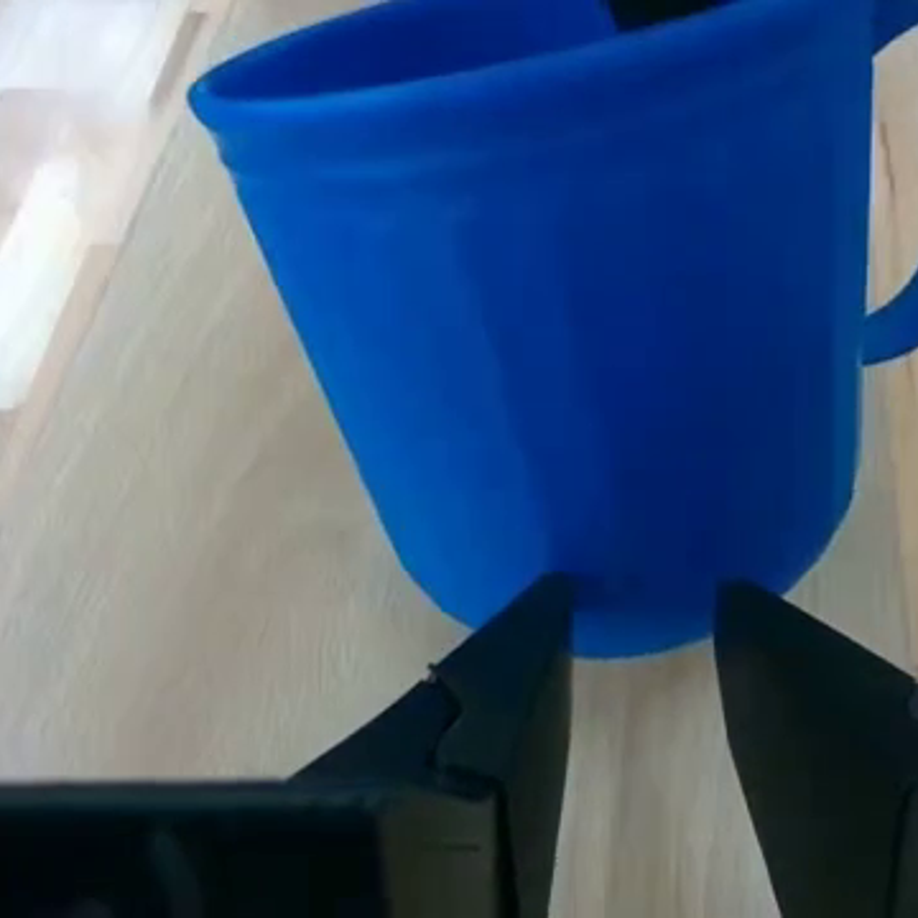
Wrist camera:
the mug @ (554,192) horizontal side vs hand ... Left
